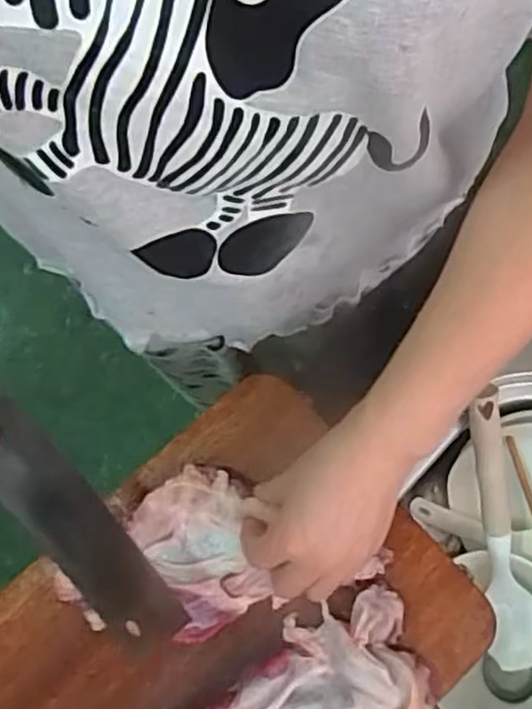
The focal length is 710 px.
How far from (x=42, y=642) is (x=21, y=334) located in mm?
959

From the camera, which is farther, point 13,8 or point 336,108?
point 336,108

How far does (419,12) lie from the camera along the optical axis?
224 millimetres

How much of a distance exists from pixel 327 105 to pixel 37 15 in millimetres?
105

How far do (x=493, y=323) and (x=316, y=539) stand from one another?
0.17 meters

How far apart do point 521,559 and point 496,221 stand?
40.1 centimetres

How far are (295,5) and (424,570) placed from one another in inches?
16.19

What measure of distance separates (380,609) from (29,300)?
3.696ft

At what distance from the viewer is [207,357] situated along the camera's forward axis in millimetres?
705

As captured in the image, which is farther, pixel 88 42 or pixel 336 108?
pixel 336 108

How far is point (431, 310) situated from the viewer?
0.41 metres

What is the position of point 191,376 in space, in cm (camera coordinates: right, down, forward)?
(-7.7, 2.3, 77.4)

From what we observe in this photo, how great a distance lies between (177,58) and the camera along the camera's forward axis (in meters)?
0.25

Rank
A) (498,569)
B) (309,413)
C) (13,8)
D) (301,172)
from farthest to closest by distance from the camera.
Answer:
(498,569) > (309,413) > (301,172) > (13,8)

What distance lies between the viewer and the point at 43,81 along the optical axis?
0.26 m

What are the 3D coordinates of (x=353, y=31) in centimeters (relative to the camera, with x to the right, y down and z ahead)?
(2.9, -10.6, 22.7)

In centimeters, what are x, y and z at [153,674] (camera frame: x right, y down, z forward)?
(-7.7, 22.6, 51.8)

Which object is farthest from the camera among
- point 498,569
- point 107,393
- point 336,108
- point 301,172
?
point 107,393

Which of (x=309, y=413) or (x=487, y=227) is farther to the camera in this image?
(x=309, y=413)

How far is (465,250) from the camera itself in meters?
0.39

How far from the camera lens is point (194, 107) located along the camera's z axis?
266 millimetres

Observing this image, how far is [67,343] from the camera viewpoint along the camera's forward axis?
1.42 meters

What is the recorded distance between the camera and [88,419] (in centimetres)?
136.2
